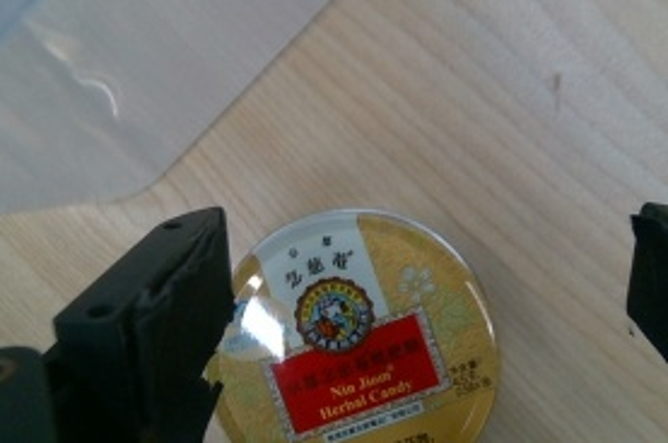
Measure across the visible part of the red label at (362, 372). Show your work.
Physical span ≈ 3.7 cm
Edge pixels: (282, 400), (431, 349)
Span in pixels = √((431 − 282)² + (400 − 349)²) = 157 px
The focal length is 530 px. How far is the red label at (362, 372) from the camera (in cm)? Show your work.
Depth = focal length × physical span / span in pixels = 530 × 3.7 / 157 = 12.5 cm
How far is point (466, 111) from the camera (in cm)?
14.5
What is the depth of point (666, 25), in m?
0.144
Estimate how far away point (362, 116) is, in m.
0.145
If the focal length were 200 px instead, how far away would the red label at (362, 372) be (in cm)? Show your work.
Depth = focal length × physical span / span in pixels = 200 × 3.7 / 157 = 4.7 cm
